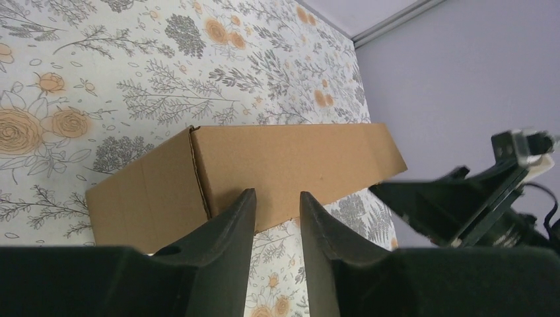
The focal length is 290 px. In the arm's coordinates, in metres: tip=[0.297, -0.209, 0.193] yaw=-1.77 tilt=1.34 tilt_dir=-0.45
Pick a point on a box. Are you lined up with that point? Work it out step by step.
Box: at (172, 189)
Where the gripper would land if lowered straight down: (263, 200)
Error right in the image ≈ -0.037 m
Error up in the image ≈ 0.006 m
Image right, in the arm's axes = (cos(yaw), sin(yaw)) = (cos(-1.77), sin(-1.77)) = (-0.198, -0.980)
Image up, in the arm's axes = (-sin(yaw), cos(yaw)) = (0.980, -0.198)
Move = error right × image right + error up × image up = -0.037 × (-0.198, -0.980) + 0.006 × (0.980, -0.198) = (0.013, 0.035) m
Goal = tip + move = (0.297, -0.209) + (0.013, 0.035) = (0.310, -0.174) m
Length of the move = √(0.013² + 0.035²) = 0.037 m
Lined up (within 0.02 m)? 0.037 ≥ 0.02, so no
